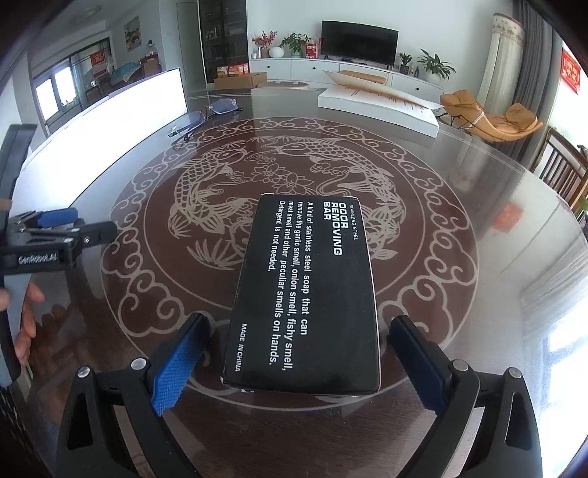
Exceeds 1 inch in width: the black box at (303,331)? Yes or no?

yes

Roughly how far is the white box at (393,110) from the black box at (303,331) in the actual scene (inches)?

14.2 inches

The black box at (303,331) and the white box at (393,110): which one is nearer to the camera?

the black box

